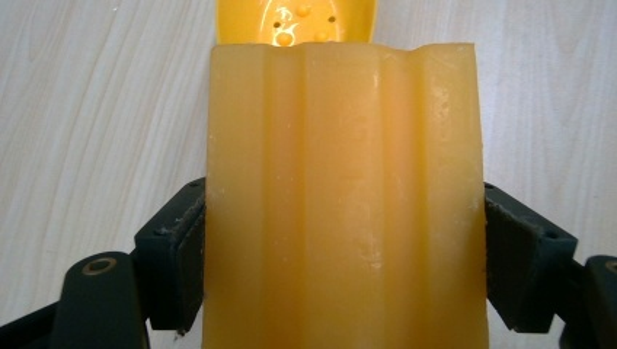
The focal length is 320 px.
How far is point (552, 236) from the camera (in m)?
0.065
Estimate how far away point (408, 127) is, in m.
0.077
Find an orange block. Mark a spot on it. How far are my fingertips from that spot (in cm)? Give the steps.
Where the fingertips would meet: at (335, 195), depth ≈ 11.4 cm
Orange block: at (342, 197), depth ≈ 7.4 cm
Ahead = object depth - fingertip depth = 7.4 - 11.4 = -4.0 cm
Right of the fingertips ≈ -0.2 cm
Down from the fingertips ≈ -0.2 cm
Distance = √(ahead² + right² + down²) = √((-4.0)² + (-0.2)² + (-0.2)²) = 4.0 cm
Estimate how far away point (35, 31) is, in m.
0.228
